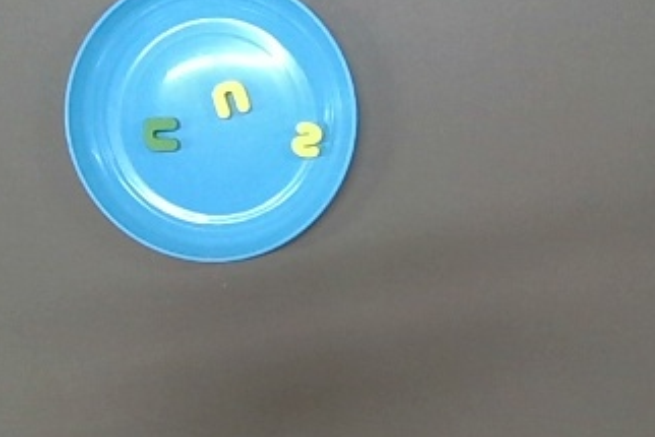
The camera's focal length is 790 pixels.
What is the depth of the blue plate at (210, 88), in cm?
53.9
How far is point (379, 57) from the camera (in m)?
0.553
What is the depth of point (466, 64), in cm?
55.5
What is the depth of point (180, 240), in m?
0.551
